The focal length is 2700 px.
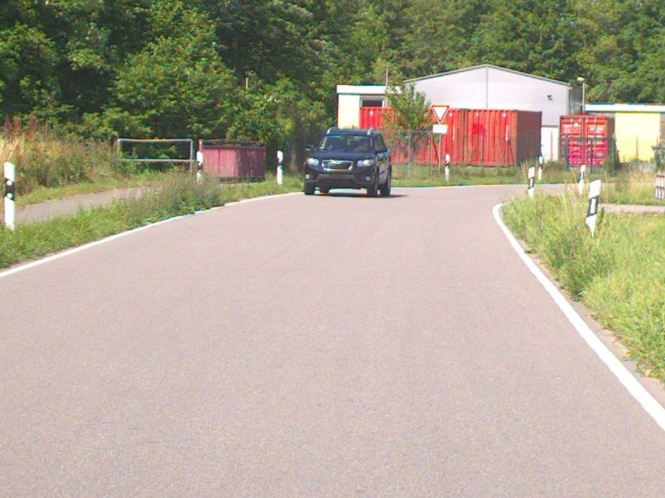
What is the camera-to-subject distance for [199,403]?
49.3 ft

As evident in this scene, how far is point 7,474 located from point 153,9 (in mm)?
67004

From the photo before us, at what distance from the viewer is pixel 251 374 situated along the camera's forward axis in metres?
16.8

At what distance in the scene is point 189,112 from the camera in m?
77.9

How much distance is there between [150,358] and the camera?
1837 centimetres

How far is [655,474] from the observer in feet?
40.7

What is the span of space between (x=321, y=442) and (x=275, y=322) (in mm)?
8135

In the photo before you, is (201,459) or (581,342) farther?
(581,342)

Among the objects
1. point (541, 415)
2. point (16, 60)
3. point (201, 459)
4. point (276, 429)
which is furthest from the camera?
point (16, 60)

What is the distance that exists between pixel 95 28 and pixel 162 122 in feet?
11.7

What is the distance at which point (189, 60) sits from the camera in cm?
7758

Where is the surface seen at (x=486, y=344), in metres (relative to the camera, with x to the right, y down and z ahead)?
(1.13, 0.70, 19.71)

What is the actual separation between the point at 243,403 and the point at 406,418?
3.53 ft

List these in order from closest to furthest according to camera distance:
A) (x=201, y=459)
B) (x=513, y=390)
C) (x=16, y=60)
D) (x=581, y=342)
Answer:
(x=201, y=459), (x=513, y=390), (x=581, y=342), (x=16, y=60)

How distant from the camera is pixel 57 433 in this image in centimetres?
1368

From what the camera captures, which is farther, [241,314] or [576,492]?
[241,314]

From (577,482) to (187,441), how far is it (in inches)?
81.9

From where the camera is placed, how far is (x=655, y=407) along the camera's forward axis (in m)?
15.6

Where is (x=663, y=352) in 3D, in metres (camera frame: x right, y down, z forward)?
(2.33, 0.72, 18.90)

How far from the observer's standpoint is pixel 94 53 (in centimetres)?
7731

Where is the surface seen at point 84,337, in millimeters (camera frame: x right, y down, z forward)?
(-1781, 635, 19545)

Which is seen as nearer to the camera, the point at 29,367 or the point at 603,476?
the point at 603,476

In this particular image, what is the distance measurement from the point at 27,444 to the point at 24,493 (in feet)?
5.58
